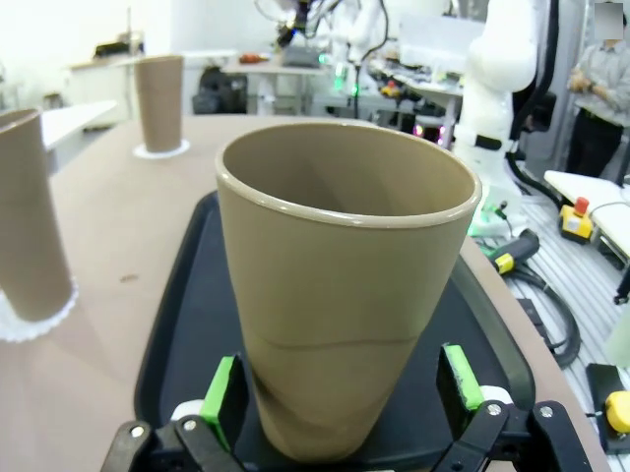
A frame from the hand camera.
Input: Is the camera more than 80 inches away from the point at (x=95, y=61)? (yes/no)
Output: Yes
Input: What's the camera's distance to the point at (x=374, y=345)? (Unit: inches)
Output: Around 3.9 inches
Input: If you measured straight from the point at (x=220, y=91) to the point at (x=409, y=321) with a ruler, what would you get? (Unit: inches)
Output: Around 118.9 inches
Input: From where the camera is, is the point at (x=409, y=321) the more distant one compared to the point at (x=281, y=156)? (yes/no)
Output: No
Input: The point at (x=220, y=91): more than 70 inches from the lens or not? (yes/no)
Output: Yes
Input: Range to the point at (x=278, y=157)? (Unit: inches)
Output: Around 5.4 inches
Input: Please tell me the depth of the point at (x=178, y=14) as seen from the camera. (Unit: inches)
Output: Around 116.4 inches
